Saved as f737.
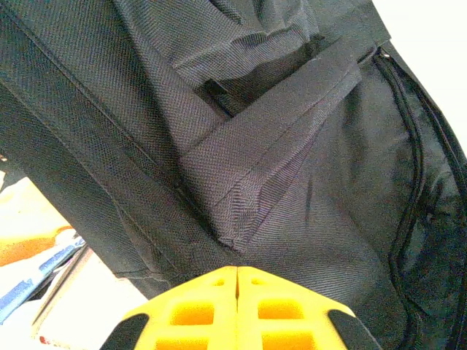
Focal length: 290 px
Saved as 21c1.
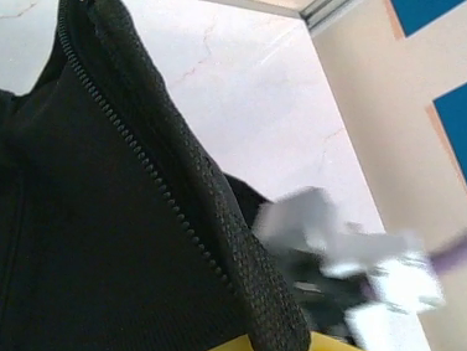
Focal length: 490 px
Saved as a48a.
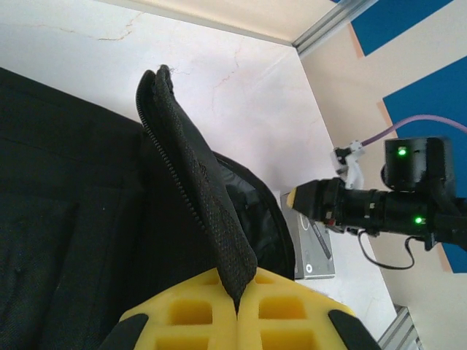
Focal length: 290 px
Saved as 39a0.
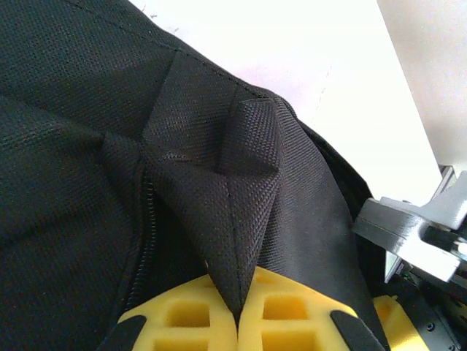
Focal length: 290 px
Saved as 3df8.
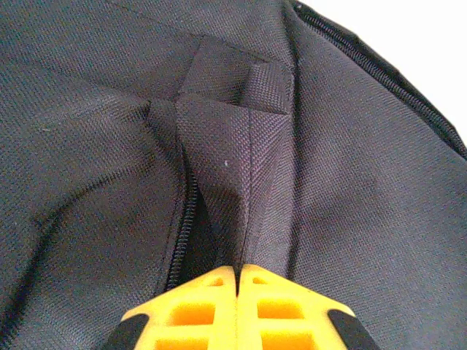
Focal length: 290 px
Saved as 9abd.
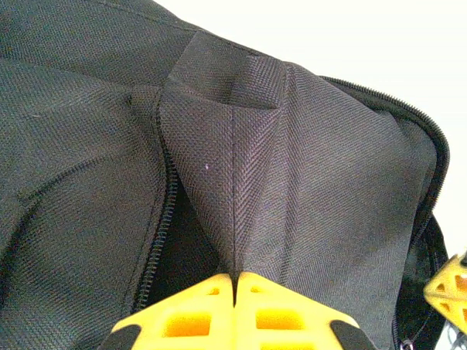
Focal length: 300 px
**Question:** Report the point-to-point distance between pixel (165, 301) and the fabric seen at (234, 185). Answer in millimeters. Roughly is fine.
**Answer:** Roughly 41 millimeters

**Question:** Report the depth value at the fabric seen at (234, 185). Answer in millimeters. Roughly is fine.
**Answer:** Roughly 99 millimeters

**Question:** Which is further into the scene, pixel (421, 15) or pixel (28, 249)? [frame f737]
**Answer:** Pixel (421, 15)

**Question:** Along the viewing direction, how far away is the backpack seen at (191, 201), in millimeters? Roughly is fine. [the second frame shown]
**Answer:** Roughly 84 millimeters

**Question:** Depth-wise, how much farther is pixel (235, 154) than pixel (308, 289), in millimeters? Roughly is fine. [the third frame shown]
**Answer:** Roughly 429 millimeters

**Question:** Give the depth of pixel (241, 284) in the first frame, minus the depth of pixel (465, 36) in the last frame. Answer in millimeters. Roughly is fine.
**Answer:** -359 millimeters

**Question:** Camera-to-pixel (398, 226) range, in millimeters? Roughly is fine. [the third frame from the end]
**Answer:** Roughly 141 millimeters

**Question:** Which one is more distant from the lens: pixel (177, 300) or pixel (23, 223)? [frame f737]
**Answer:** Pixel (23, 223)

